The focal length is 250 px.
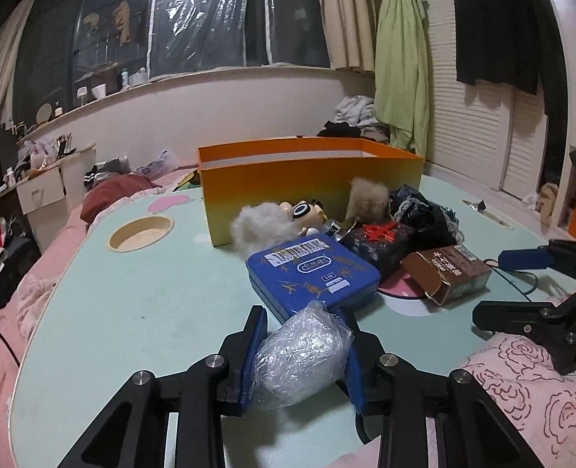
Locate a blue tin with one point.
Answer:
[313,275]

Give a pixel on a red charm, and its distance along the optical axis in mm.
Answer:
[379, 232], 179 mm

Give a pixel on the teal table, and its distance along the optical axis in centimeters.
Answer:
(139, 303), 15.6 centimeters

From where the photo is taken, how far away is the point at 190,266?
0.636 feet

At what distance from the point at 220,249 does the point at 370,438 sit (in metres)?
0.185

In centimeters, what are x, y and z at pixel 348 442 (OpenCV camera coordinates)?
(2.5, 8.9, 7.6)

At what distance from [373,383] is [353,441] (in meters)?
0.042

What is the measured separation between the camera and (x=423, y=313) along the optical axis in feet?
0.460

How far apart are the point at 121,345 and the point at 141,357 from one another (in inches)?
0.80

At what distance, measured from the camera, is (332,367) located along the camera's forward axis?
0.268ft

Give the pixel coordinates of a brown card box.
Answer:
(446, 270)

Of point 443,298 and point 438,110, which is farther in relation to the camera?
point 438,110

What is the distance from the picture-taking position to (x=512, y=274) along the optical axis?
0.162m

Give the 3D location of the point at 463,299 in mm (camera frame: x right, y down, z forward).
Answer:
(129, 46, 144)

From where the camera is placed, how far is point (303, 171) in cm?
20.8

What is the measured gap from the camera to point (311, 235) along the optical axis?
17.9cm

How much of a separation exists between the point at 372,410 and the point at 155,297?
0.163 m

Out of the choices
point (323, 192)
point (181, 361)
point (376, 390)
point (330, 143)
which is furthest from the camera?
point (330, 143)

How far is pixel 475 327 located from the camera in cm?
11.9

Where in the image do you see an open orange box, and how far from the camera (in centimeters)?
(313, 181), 21.6 centimeters

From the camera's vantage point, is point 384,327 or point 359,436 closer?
point 359,436

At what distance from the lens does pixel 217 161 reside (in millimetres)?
302
